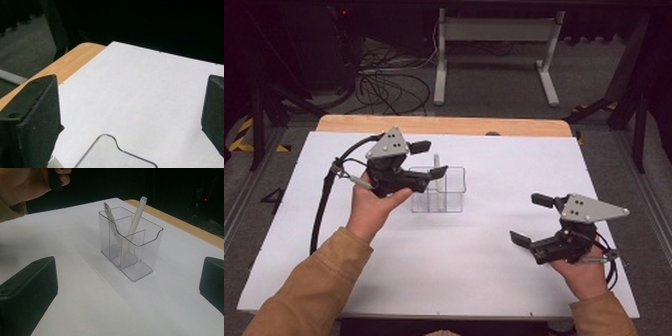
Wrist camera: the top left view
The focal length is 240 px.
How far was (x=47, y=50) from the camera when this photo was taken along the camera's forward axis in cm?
207.5

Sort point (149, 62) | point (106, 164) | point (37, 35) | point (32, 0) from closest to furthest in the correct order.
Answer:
1. point (106, 164)
2. point (149, 62)
3. point (37, 35)
4. point (32, 0)

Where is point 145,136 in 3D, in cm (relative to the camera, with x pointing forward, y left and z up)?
(35.6, -5.0, -7.9)

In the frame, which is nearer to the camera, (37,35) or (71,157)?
(71,157)

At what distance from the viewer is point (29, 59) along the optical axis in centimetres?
196.9

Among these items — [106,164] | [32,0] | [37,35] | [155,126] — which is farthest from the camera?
[32,0]

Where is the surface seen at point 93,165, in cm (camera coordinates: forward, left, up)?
(22.3, 1.8, -7.7)

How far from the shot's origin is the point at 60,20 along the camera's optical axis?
4.670 feet

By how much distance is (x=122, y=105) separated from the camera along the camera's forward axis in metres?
0.418

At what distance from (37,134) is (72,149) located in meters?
0.273

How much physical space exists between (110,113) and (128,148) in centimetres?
8.2

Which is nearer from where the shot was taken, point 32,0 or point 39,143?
point 39,143

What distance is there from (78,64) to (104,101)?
0.173 metres

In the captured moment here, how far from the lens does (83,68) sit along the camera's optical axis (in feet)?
1.720

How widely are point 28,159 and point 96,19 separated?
109.3cm

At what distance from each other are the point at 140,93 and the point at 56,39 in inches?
47.18

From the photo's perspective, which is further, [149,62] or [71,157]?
[149,62]

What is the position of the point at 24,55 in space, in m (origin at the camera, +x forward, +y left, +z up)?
(2.024, 0.729, 0.233)

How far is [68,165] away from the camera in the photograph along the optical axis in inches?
12.68

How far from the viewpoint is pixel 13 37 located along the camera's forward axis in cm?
237.2

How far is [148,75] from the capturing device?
0.488 metres

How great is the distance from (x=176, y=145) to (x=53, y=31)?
51.99 inches

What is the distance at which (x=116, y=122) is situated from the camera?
0.385 meters
